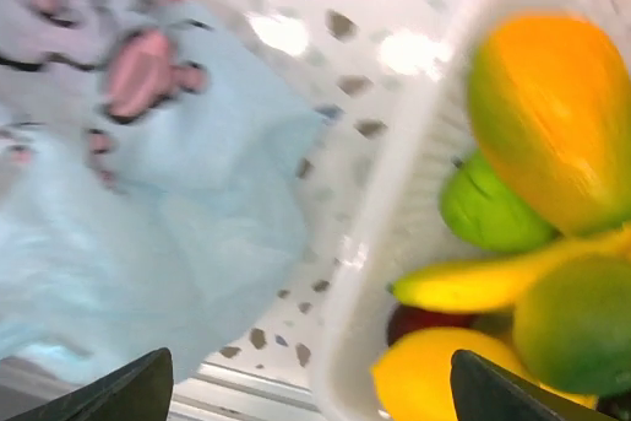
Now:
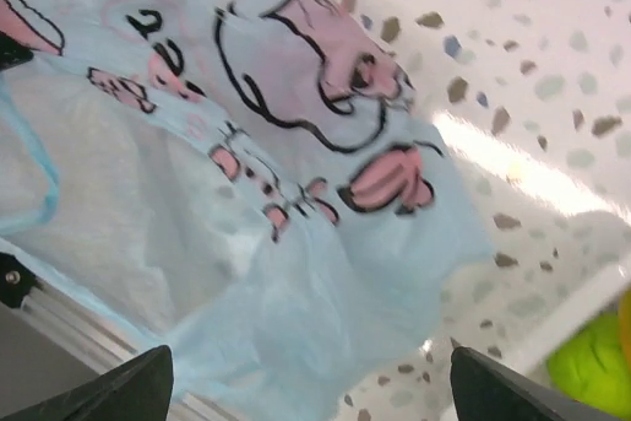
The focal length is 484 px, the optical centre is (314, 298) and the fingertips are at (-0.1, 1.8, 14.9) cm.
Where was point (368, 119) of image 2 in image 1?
[91, 17]
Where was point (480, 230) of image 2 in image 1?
[281, 93]
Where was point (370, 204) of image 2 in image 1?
[134, 110]
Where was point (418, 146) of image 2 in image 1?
[166, 28]
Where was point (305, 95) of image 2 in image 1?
[25, 20]
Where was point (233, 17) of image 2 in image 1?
out of view
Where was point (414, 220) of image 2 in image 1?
[181, 106]
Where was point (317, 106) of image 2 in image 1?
[46, 28]
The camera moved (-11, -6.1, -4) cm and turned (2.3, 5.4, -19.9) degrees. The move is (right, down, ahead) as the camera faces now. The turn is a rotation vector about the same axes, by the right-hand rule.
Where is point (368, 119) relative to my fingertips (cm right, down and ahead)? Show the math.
In image 1: (91, 17)
Lens distortion: small
Without the rotation = (91, 17) rotated by (-2.3, -5.4, 19.9) degrees = (150, -35)
Disparity in x = 150 - 368 = -218 px
Pixels from centre = 150 - 314 = -164 px
Depth = (focal length * move right - pixels from centre * move ahead) / disparity = (484 * (-11) - (-164) * (-4)) / (-218) = (-5324 - 656) / (-218) = -5980 / (-218) = 27.4 cm
Right of the camera = (x - centre x) * depth / focal length = (368 - 314) * 27.4 / 484 = 3.1 cm
Down from the camera = (y - centre y) * depth / focal length = (119 - 298) * 27.4 / 484 = -10.1 cm
From the fingertips = (right, down, depth) - fingertips = (3.1, -10.1, 27.4) - (-0.1, 1.8, 14.9) = (3.2, -11.9, 12.5) cm
If I closed now, would that point be between the fingertips? no
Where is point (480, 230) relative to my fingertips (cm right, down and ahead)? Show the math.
In image 1: (281, 93)
Lens distortion: small
Without the rotation = (281, 93) rotated by (-2.3, -5.4, 19.9) degrees = (305, 108)
Disparity in x = 305 - 480 = -175 px
Pixels from centre = 305 - 314 = -9 px
Depth = (focal length * move right - pixels from centre * move ahead) / disparity = (484 * (-11) - (-9) * (-4)) / (-175) = (-5324 - 36) / (-175) = -5360 / (-175) = 30.6 cm
Right of the camera = (x - centre x) * depth / focal length = (480 - 314) * 30.6 / 484 = 10.5 cm
Down from the camera = (y - centre y) * depth / focal length = (230 - 298) * 30.6 / 484 = -4.3 cm
From the fingertips = (right, down, depth) - fingertips = (10.5, -4.3, 30.6) - (-0.1, 1.8, 14.9) = (10.6, -6.1, 15.7) cm
If I closed now, would that point be between the fingertips? no
